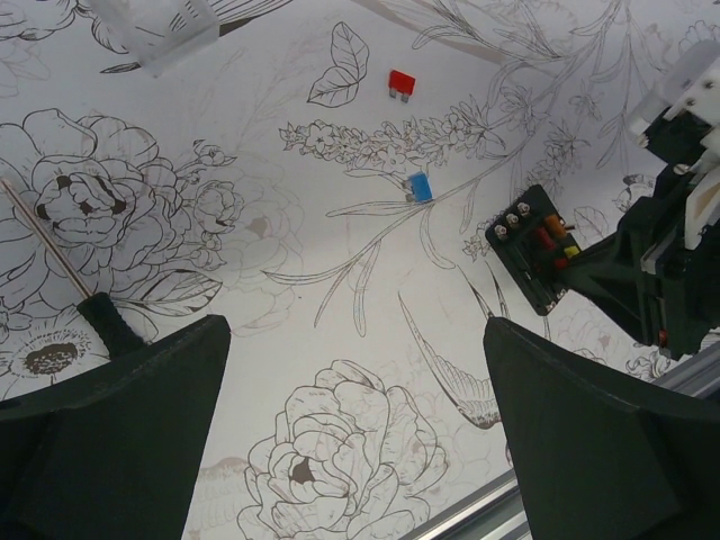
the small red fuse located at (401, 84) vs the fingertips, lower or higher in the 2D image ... Higher.
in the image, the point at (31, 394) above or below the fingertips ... Below.
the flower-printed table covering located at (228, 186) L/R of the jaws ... Left.
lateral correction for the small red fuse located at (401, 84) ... Right.
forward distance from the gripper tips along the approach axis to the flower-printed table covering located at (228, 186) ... 13 centimetres.
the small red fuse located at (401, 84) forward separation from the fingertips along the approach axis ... 22 centimetres.
